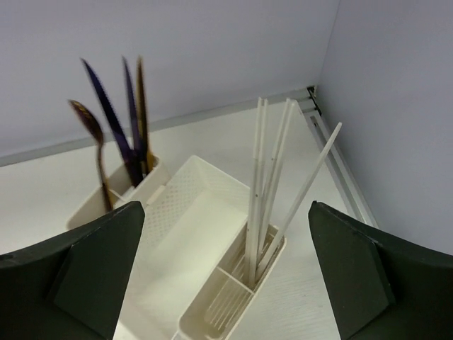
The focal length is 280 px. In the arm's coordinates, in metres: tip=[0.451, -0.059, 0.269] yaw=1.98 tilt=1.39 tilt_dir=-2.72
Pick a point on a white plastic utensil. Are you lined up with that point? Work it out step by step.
White plastic utensil: pixel (262, 267)
Spot straight below the gripper: (238, 267)
Error right in the picture ~ 0.023 m
Error up in the picture ~ -0.001 m
Picture right, in the arm's axes = (cos(yaw), sin(yaw)) = (cos(1.98), sin(1.98)) = (-0.398, 0.917)
Picture up, in the arm's axes = (-sin(yaw), cos(yaw)) = (-0.917, -0.398)
Move = error right * picture right + error up * picture up = 0.023 * (-0.398, 0.917) + (-0.001) * (-0.917, -0.398) = (-0.008, 0.021) m
Target = tip + move = (0.451, -0.059) + (-0.008, 0.021) = (0.443, -0.038) m
Distance to move = sqrt((-0.008)**2 + 0.021**2) = 0.022 m
Lined up (within 0.02 m)? 0.022 >= 0.02, so no
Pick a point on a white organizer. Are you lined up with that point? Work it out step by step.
White organizer: pixel (187, 262)
Spot straight below the gripper: (238, 267)
Error right in the picture ~ -0.076 m
Error up in the picture ~ 0.029 m
Picture right, in the arm's axes = (cos(yaw), sin(yaw)) = (cos(1.98), sin(1.98)) = (-0.398, 0.917)
Picture up, in the arm's axes = (-sin(yaw), cos(yaw)) = (-0.917, -0.398)
Move = error right * picture right + error up * picture up = -0.076 * (-0.398, 0.917) + 0.029 * (-0.917, -0.398) = (0.004, -0.081) m
Target = tip + move = (0.451, -0.059) + (0.004, -0.081) = (0.455, -0.140) m
Distance to move = sqrt(0.004**2 + (-0.081)**2) = 0.081 m
Lined up (within 0.02 m)? 0.081 >= 0.02, so no
